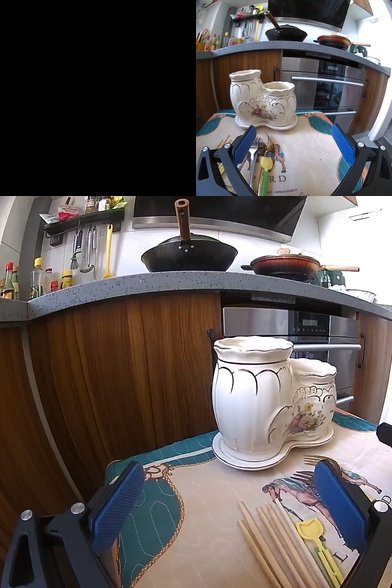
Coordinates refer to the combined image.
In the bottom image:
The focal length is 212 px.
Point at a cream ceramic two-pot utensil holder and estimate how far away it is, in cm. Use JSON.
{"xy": [264, 403], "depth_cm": 20.1}
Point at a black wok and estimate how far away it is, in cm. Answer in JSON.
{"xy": [188, 259], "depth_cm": 55.0}
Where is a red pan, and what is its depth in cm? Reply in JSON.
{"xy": [284, 265], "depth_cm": 69.9}
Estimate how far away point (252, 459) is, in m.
0.242
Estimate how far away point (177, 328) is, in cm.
43.9
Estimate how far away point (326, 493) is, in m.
0.092
